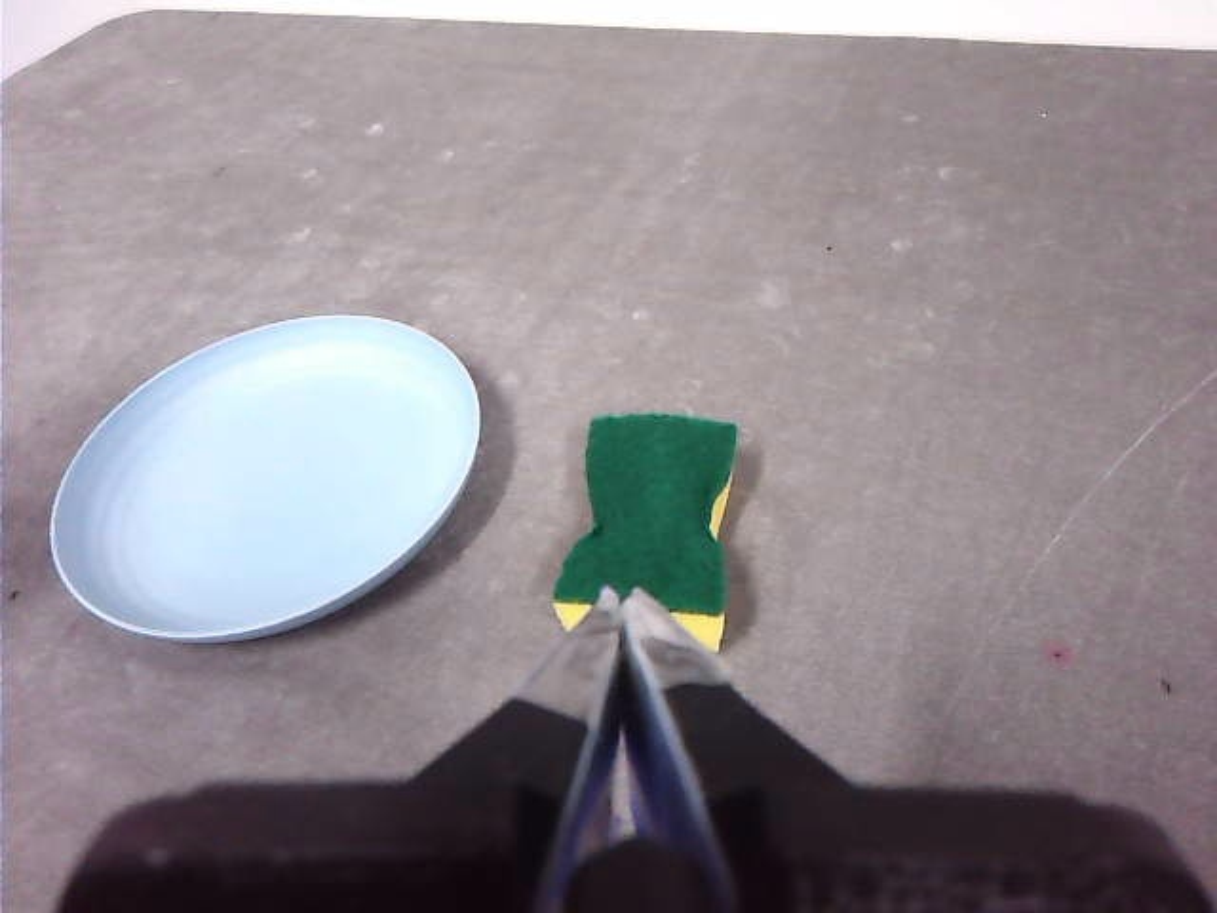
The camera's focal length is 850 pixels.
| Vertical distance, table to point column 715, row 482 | 0.028 m. |
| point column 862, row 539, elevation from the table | 0.000 m. |
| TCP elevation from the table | 0.194 m. |
